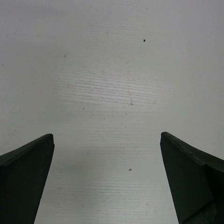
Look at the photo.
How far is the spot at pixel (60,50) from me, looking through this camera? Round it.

28 centimetres

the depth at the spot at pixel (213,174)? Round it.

7 centimetres

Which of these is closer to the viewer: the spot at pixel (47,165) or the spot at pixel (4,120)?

the spot at pixel (47,165)

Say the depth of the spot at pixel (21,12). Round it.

27 centimetres

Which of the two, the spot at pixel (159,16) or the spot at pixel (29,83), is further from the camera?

the spot at pixel (159,16)

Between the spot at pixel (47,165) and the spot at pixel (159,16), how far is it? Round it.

29 centimetres

